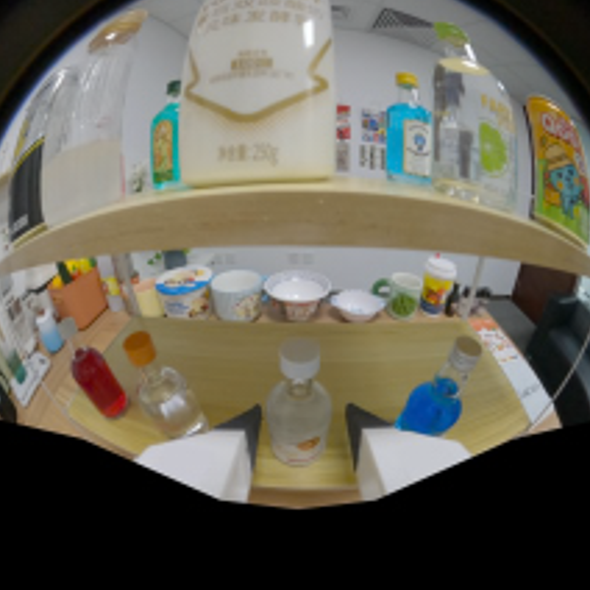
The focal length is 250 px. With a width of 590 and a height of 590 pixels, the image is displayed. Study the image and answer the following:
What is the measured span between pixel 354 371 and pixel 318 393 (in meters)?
0.111

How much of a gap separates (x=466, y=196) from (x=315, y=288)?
0.515m

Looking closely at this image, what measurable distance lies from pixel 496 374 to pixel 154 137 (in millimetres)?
403

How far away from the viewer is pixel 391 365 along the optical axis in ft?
0.738

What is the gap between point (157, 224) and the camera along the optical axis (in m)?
0.043

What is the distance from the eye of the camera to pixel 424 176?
0.136 metres

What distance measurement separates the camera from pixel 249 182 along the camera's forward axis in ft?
0.184

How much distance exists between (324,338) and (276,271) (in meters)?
1.824

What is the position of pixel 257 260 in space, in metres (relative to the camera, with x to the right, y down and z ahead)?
(-0.317, -0.292, 2.019)

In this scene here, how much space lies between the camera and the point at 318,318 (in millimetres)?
579

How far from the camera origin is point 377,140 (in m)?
1.491

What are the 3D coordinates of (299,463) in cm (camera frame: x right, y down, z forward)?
(0.2, 11.2, 13.3)

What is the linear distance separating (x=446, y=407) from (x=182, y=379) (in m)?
0.162

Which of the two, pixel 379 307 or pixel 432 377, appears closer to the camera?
pixel 432 377

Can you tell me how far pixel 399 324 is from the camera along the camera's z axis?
28.6 centimetres

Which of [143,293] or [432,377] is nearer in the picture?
[432,377]

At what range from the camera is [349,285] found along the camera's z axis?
2.102 meters

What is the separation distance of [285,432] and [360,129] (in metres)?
1.940

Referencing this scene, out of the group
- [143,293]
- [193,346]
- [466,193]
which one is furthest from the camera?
[143,293]

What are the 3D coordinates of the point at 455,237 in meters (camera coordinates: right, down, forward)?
(0.034, -0.012, 0.043)

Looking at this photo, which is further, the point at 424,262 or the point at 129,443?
the point at 424,262

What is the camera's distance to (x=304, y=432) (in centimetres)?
11.4

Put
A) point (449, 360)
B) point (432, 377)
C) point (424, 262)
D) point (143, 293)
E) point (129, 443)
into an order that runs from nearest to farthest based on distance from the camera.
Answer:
point (449, 360), point (129, 443), point (432, 377), point (143, 293), point (424, 262)
